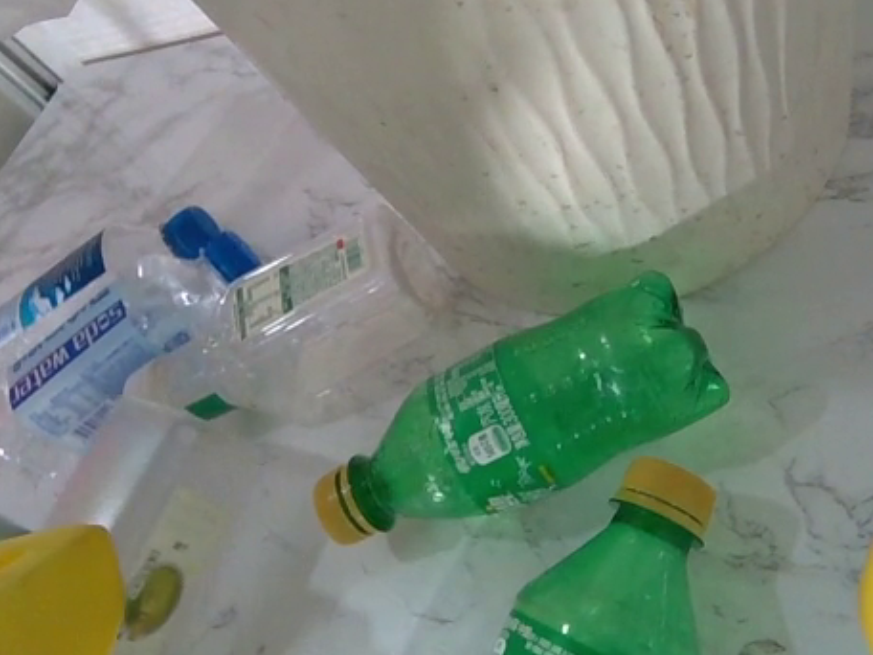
Operator: Holding the yellow cap located at (659, 487) still, which way must the gripper be shifted, right or left as the camera sees it, to end up at the yellow cap located at (659, 487)?
Robot: right
Operator: If you swept your gaze across the photo from one side edge to the other, which edge, left or right, should you start from to reach the yellow cap located at (659, 487) as late as possible?
Robot: left
